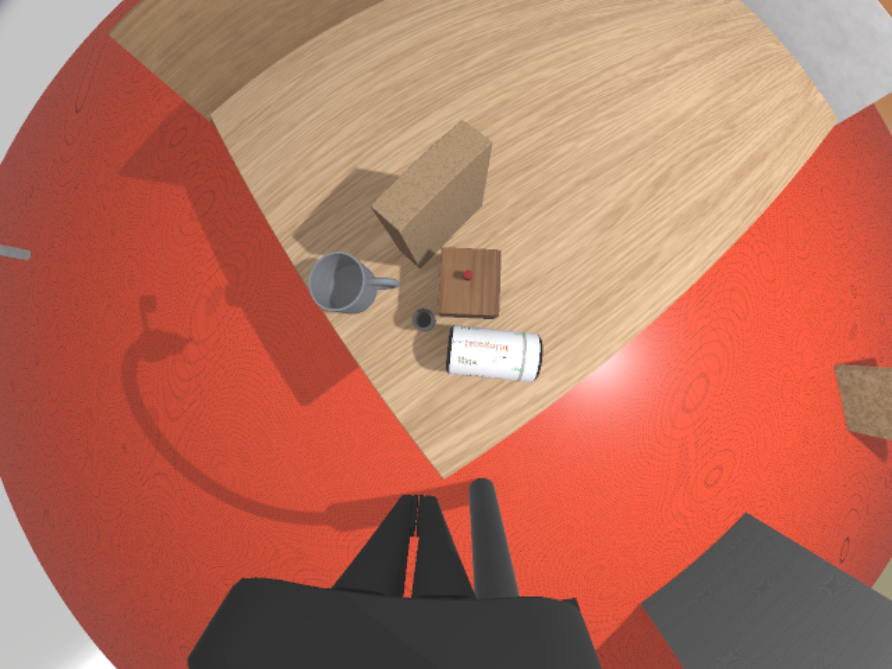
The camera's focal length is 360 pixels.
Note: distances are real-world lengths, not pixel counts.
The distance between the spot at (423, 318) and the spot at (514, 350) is 14cm.
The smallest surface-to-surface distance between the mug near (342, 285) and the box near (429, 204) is 3cm.
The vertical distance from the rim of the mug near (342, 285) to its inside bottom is 7cm.
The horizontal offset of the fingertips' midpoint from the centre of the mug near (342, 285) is 20cm.
